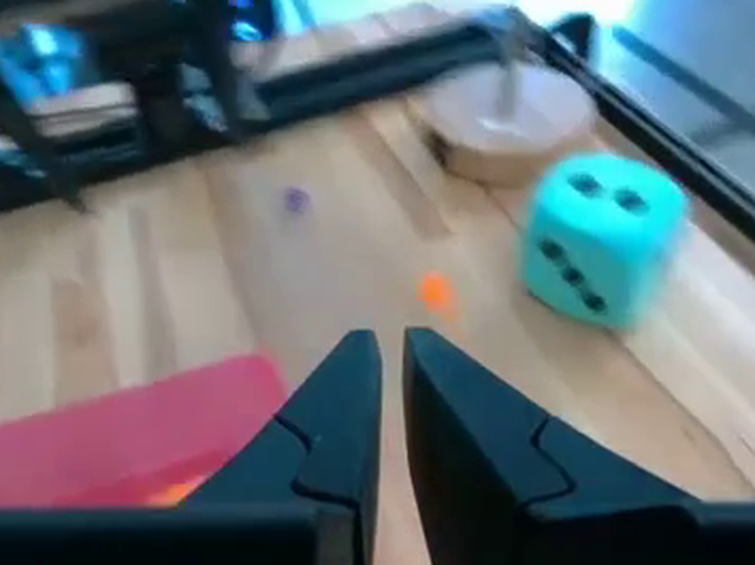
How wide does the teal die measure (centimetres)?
About 8.3cm
